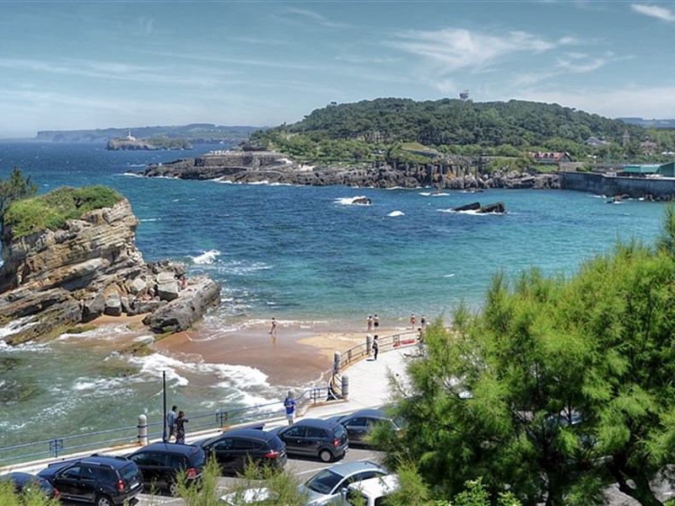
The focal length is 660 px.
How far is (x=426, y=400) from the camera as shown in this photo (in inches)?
514

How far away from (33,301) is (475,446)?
35015 millimetres

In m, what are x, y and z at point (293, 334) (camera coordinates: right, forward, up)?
(-2.69, 39.90, -4.93)

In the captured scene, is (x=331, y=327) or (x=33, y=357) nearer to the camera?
(x=33, y=357)

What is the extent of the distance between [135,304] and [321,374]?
16.5 m

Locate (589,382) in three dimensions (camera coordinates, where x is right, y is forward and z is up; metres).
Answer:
(4.55, 12.08, -2.34)

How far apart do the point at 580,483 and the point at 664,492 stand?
6.00 m

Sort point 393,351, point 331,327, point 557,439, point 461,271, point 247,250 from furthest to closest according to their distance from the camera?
point 247,250
point 461,271
point 331,327
point 393,351
point 557,439

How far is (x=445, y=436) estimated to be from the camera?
12.5 metres

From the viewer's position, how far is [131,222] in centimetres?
4663

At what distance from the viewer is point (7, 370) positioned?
3260 cm

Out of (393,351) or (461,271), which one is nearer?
(393,351)

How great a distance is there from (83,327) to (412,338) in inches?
790

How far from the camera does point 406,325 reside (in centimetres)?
4146

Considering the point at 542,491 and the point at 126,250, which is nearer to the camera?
the point at 542,491

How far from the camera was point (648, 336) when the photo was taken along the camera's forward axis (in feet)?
41.3

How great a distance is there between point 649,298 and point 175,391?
22726mm

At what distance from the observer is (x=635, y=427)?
12.2 metres

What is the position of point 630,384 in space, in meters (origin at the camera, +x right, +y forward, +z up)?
(5.38, 12.29, -2.41)

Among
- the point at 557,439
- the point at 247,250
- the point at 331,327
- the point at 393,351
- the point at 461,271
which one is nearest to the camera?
the point at 557,439

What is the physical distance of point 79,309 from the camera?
41020 millimetres

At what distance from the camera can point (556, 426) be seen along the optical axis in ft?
40.9

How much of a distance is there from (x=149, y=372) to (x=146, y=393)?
298 centimetres
